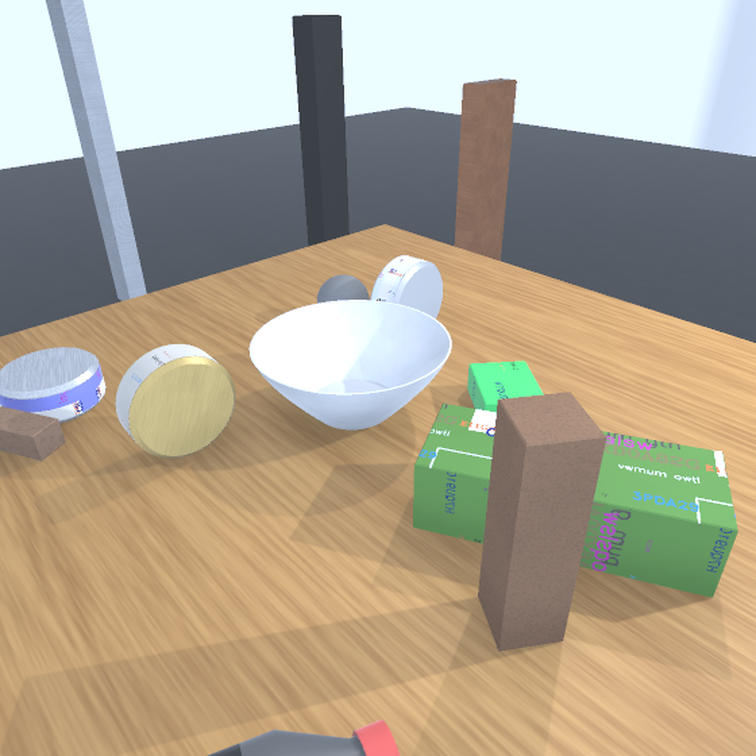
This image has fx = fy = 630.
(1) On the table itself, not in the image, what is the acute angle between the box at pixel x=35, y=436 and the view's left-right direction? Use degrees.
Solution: 19°
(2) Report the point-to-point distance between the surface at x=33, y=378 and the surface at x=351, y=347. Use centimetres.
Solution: 27 centimeters
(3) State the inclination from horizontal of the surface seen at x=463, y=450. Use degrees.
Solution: 0°
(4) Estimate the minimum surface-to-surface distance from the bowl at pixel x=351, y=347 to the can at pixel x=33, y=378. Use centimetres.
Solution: 15 centimeters
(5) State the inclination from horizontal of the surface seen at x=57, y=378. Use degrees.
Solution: 1°
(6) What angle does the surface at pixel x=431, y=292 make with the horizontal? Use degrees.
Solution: 90°
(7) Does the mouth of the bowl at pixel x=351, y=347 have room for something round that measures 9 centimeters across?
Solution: yes
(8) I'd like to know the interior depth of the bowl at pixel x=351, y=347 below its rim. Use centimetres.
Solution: 6 centimeters
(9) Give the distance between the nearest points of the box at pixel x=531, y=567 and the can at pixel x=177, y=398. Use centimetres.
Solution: 24 centimeters
